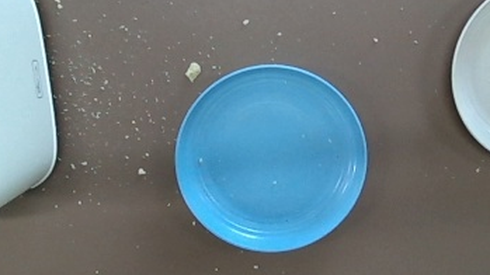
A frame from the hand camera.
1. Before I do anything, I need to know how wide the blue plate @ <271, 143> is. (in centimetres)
19.8
